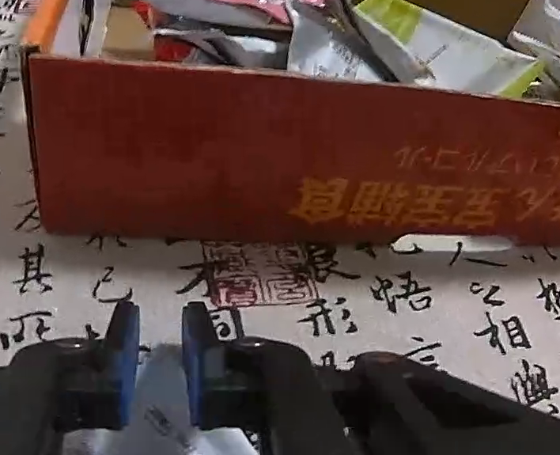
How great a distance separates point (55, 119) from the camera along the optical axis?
16.5 centimetres

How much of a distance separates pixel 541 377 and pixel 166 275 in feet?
0.449

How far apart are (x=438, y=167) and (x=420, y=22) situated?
13.9cm

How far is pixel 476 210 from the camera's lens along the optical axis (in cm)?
21.9

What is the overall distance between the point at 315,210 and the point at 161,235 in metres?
0.054

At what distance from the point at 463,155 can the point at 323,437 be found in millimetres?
144

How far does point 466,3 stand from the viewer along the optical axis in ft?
1.300

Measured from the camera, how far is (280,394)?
0.087 metres

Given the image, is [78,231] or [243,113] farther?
[78,231]

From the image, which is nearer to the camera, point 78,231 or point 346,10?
point 78,231

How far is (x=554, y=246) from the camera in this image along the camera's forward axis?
0.248 metres

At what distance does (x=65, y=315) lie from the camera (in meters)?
0.174

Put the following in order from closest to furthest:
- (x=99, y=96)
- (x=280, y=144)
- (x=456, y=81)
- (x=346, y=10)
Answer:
1. (x=99, y=96)
2. (x=280, y=144)
3. (x=346, y=10)
4. (x=456, y=81)

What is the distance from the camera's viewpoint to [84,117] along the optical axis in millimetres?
166

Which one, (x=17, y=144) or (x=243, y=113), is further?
(x=17, y=144)

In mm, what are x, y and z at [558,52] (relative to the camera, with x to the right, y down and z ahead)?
(136, -78, 252)

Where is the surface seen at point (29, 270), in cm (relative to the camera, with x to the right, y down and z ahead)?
(-8.2, 1.5, 18.4)

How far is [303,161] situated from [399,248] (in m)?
0.063

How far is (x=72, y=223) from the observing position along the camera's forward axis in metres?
0.196

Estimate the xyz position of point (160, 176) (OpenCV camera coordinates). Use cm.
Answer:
(-3.8, -1.6, 18.6)

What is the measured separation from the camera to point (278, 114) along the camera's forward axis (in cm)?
17.5

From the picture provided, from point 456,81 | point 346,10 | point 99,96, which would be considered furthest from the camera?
point 456,81

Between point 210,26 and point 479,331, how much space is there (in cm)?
15.5
